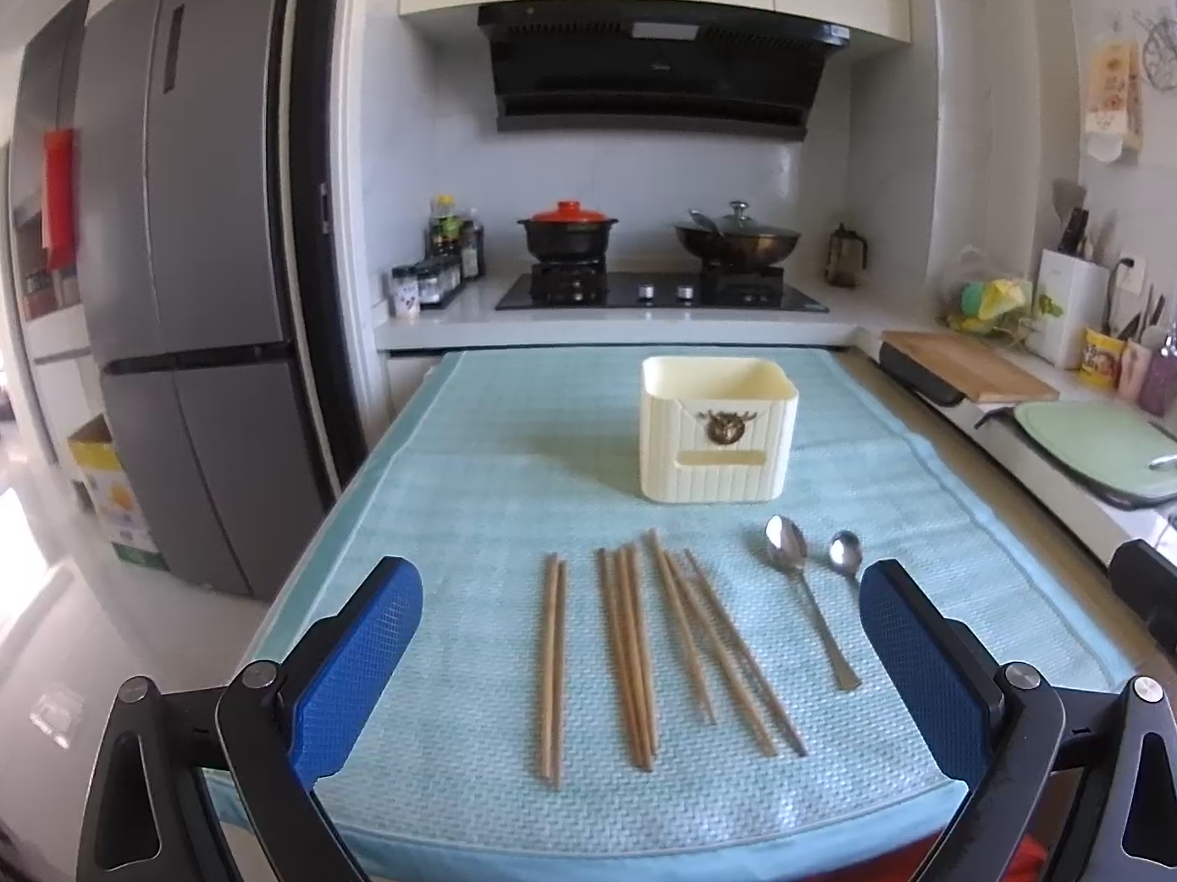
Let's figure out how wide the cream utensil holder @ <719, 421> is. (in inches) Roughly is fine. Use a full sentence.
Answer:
The cream utensil holder @ <719, 421> has a width of 6in.
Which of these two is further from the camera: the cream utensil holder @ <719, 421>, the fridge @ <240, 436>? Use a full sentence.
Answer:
Of the cream utensil holder @ <719, 421> and the fridge @ <240, 436>, the one farther from the camera is the fridge.
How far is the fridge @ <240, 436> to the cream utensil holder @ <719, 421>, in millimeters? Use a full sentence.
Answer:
Measured in 3D, the distance from the fridge @ <240, 436> to the cream utensil holder @ <719, 421> is 1134mm.
